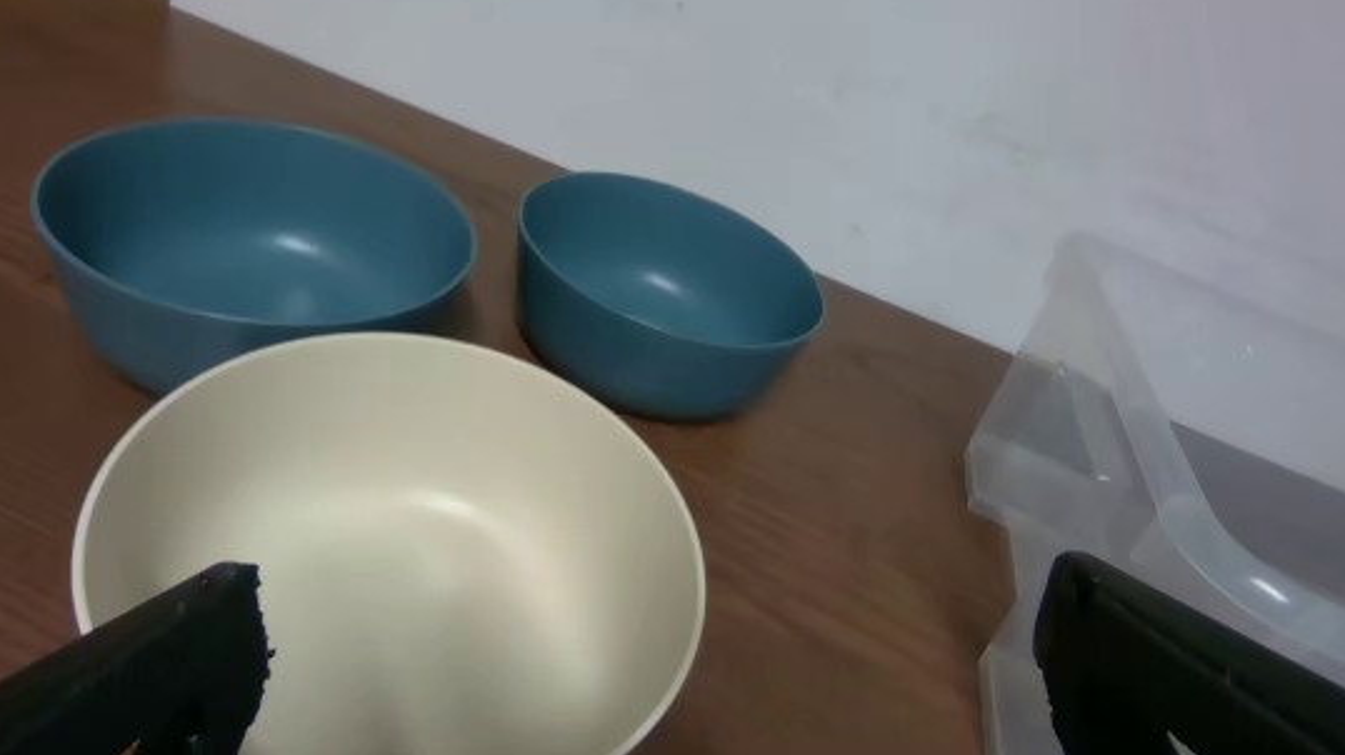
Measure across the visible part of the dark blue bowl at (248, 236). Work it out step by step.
True size ≈ 16.0 cm
Edge pixels: (60, 279), (442, 187)
Apparent size = √((442 - 60)² + (279 - 187)²) = 393 px
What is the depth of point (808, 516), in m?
0.381
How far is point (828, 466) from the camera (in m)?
0.418
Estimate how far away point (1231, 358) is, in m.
0.427
